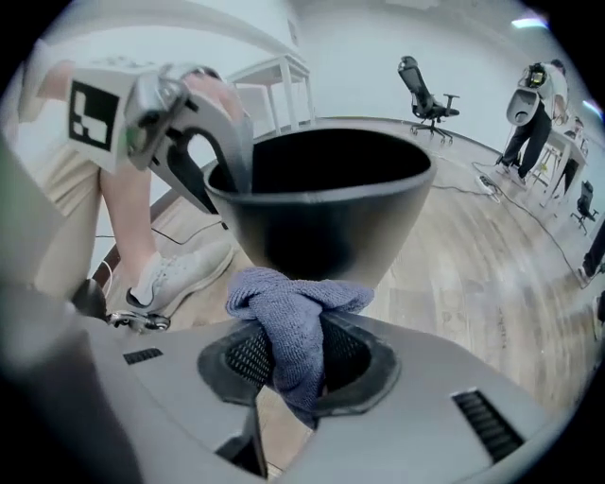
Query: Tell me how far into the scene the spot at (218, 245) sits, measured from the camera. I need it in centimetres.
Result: About 36.5 centimetres.
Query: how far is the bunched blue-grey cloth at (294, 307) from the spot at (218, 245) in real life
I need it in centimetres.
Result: About 36.9 centimetres.
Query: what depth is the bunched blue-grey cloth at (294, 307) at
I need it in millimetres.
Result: About 72 millimetres.
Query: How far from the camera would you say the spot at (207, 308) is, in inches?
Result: About 11.2 inches.
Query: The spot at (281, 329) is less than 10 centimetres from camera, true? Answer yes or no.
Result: Yes.
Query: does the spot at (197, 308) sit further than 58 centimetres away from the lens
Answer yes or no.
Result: No.
